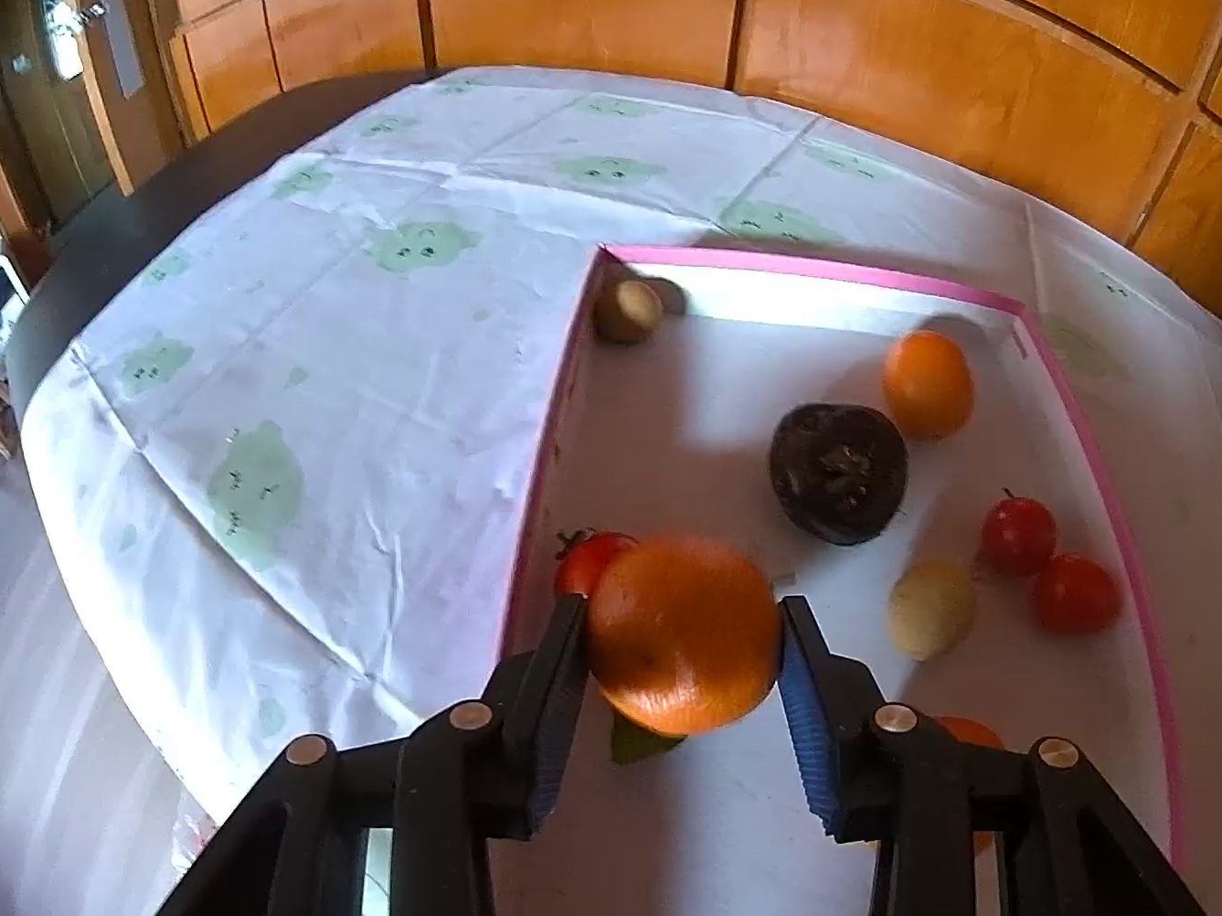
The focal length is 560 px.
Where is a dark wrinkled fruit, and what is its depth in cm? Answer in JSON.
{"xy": [838, 473], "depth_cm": 15.4}
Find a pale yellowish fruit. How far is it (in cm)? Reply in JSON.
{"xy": [929, 608], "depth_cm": 13.4}
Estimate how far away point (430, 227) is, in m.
0.263
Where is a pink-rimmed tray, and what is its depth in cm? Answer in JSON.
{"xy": [1024, 449], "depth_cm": 19.5}
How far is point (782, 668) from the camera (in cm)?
10.1
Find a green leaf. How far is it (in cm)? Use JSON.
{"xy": [642, 743], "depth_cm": 12.7}
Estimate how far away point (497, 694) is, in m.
0.077
